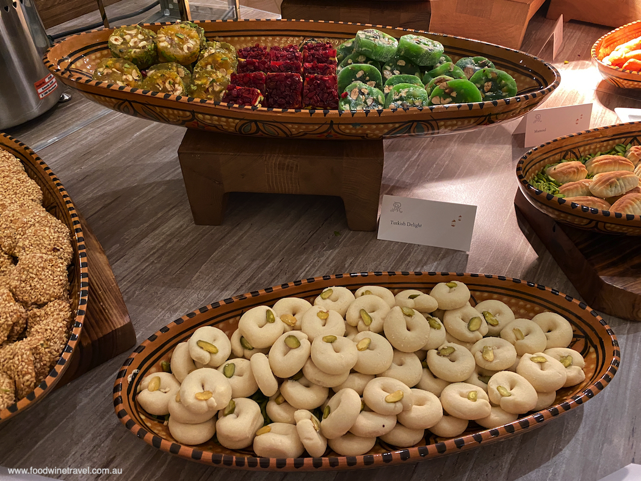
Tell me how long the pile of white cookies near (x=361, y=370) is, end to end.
approx. 34.6 cm
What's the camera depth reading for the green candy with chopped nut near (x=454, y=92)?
approx. 72.5 cm
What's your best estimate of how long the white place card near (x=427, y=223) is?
approx. 10.3 cm
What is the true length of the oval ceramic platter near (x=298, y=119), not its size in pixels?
approx. 51.0 cm
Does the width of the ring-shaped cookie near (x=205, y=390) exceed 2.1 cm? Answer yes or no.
yes
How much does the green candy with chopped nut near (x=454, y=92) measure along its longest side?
approx. 5.3 cm
